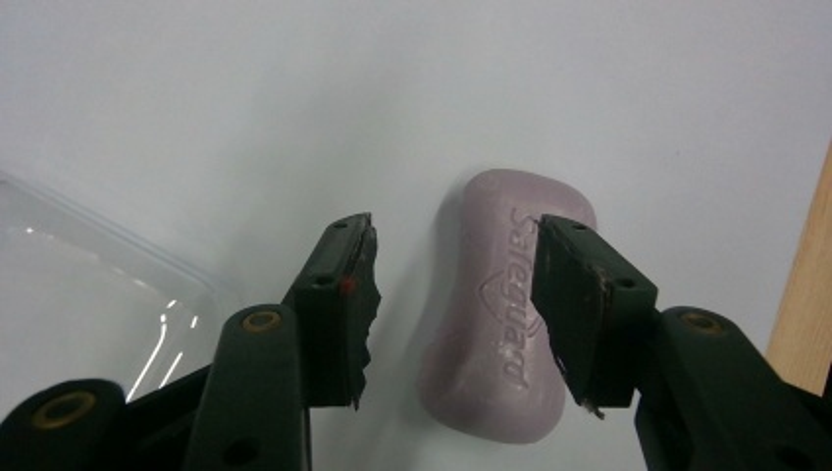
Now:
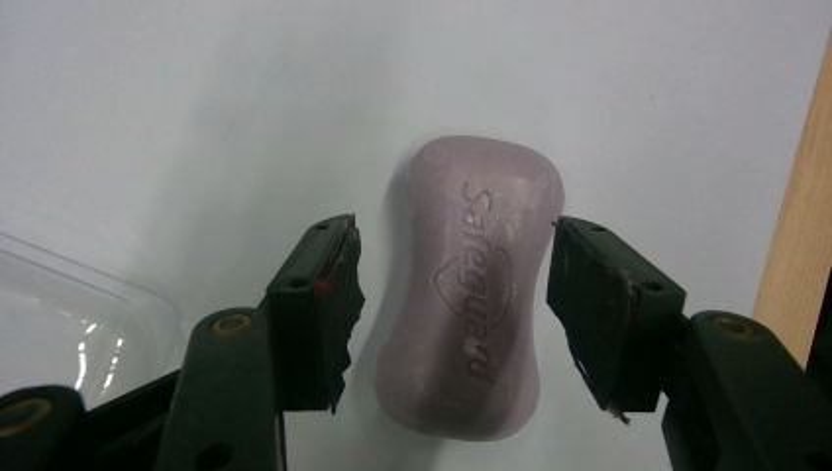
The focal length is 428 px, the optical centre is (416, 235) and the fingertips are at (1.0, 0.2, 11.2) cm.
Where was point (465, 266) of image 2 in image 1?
[508, 280]
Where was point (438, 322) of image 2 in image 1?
[480, 327]
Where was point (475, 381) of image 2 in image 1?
[510, 384]
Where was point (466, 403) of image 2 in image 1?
[500, 404]
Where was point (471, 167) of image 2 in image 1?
[519, 196]
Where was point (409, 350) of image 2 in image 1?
[449, 351]
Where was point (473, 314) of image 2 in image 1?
[513, 323]
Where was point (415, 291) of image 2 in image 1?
[461, 298]
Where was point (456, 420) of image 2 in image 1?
[490, 420]
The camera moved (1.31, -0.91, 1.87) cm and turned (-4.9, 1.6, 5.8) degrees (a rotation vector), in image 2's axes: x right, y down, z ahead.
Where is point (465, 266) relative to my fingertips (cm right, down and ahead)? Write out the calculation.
In image 1: (508, 280)
Lens distortion: small
Without the rotation = (508, 280) rotated by (4.9, -1.6, -5.8) degrees = (497, 234)
Parallax in x = 497 − 465 = 32 px
Pixels from centre = 497 − 416 = 81 px
Depth = (focal length × move right − pixels from centre × move ahead) / parallax = (428 × 1.31 − 81 × 1.87) / 32 = (560.68 − 151.47) / 32 = 409.21 / 32 = 12.8 cm
Right of the camera = (x − centre x) × depth / focal length = (465 − 416) × 12.8 / 428 = 1.5 cm
Down from the camera = (y − centre y) × depth / focal length = (266 − 235) × 12.8 / 428 = 0.9 cm
Offset = (right, down, depth) − fingertips = (1.5, 0.9, 12.8) − (1.0, 0.2, 11.2) = (0.5, 0.7, 1.6) cm
Between the fingers? maybe
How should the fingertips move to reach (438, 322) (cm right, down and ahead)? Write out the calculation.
In image 1: (480, 327)
Lens distortion: small
Without the rotation = (480, 327) rotated by (4.9, -1.6, -5.8) degrees = (474, 283)
Parallax in y = 283 − 322 = -39 px
Pixels from centre = 283 − 235 = 48 px
Depth = (focal length × move down − pixels from centre × move ahead) / parallax = (428 × (-0.91) − 48 × 1.87) / (-39) = (-389.48 − 89.76) / (-39) = -479.24 / (-39) = 12.3 cm
Right of the camera = (x − centre x) × depth / focal length = (438 − 416) × 12.3 / 428 = 0.6 cm
Down from the camera = (y − centre y) × depth / focal length = (322 − 235) × 12.3 / 428 = 2.5 cm
Offset = (right, down, depth) − fingertips = (0.6, 2.5, 12.3) − (1.0, 0.2, 11.2) = (-0.4, 2.3, 1.1) cm
Between the fingers? no
